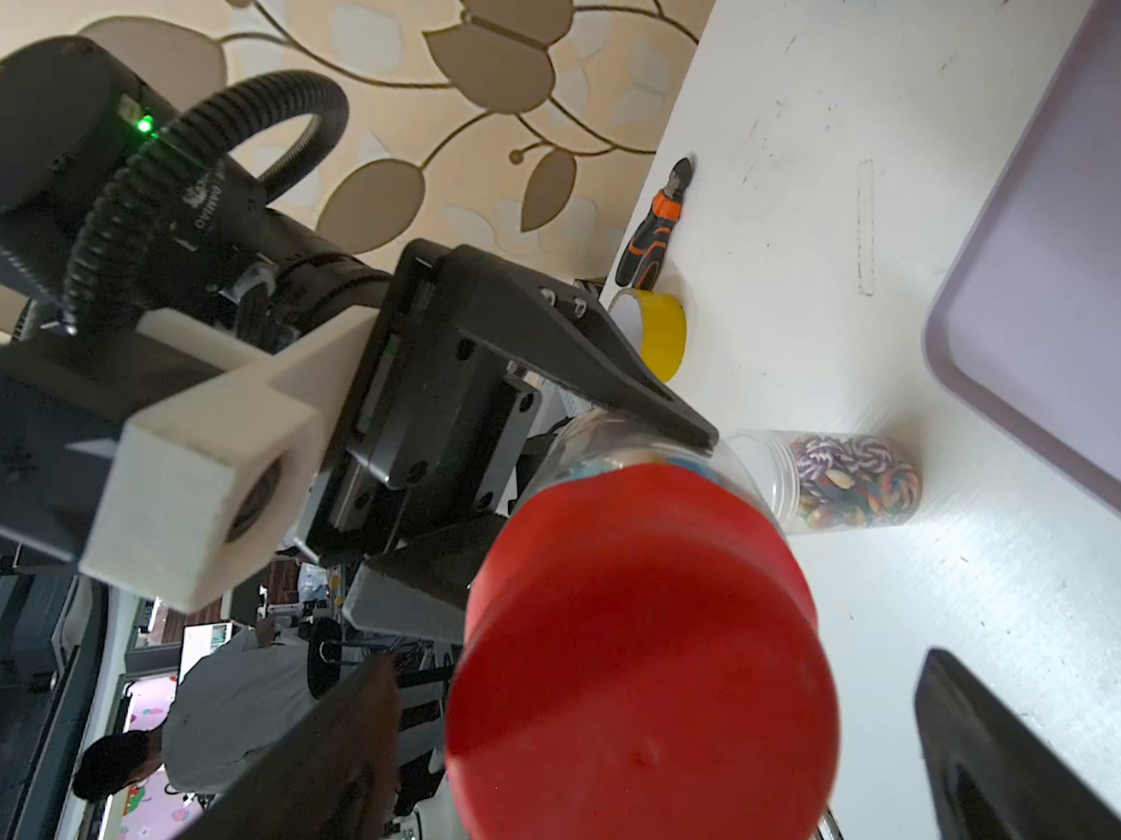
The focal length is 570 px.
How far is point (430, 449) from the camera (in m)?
0.175
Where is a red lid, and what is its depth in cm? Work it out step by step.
Pixel: (641, 728)
Endpoints: (456, 675), (830, 675)
Size in pixels = 830 - 456 = 374 px
Physical size: about 5.4 cm
Distance from the camera = focal length * physical size / size in pixels = 570 * 5.4 / 374 = 8.2 cm
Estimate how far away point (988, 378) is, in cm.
31.2
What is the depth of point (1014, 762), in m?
0.071
